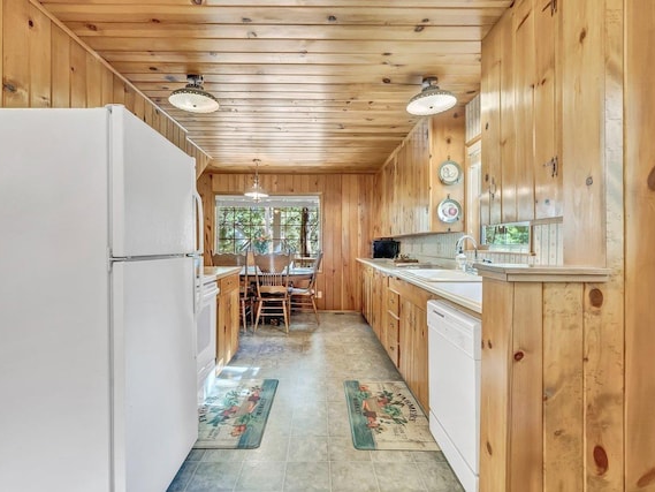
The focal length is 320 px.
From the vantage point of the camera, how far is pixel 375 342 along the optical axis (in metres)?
3.72

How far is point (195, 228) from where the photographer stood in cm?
167

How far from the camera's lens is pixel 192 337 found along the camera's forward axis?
1.62m

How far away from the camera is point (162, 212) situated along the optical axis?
1.29m

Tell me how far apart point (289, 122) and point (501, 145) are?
1969mm

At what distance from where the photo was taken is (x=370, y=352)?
3.40 metres

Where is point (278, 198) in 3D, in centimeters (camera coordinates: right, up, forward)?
(-87, 82, 551)

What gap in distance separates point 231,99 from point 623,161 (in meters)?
2.41

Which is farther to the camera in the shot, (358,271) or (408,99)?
(358,271)

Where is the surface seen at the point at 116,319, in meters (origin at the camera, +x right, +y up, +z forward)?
(-0.68, -0.24, 1.01)

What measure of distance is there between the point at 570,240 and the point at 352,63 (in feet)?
5.22

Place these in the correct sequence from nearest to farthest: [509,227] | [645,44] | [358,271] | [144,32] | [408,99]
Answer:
[645,44], [144,32], [509,227], [408,99], [358,271]

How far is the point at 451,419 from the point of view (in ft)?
5.16

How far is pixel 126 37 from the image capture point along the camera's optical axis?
171 cm

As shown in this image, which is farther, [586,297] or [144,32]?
[144,32]

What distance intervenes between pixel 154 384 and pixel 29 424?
37cm

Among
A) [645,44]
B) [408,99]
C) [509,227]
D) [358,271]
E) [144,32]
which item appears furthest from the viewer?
[358,271]

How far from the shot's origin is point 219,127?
10.4 feet

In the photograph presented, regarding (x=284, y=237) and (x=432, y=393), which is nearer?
(x=432, y=393)

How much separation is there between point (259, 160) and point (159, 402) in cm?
379

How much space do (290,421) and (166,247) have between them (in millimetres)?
1400

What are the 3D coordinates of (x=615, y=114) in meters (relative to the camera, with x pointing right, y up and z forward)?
(0.86, 0.39, 0.99)

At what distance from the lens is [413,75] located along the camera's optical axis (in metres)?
2.19
